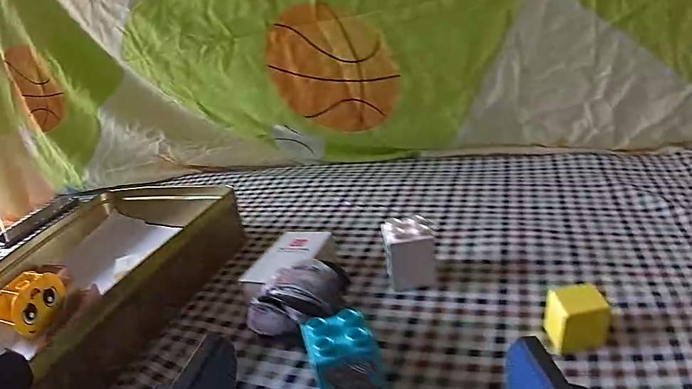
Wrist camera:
(1) Which half of the photo should I crop off to remove the yellow cube at (576, 317), left or right?
Solution: right
(2) For the white block at (409, 260) to have a smaller x coordinate than the yellow cube at (576, 317), which way must the x-axis increase across the image: right or left?
Solution: right
(3) Suppose a fan blew on the checked cloth at (685, 376) from the side that faces away from the centre of the picture. Which way would it get pushed, right or left?
Solution: left
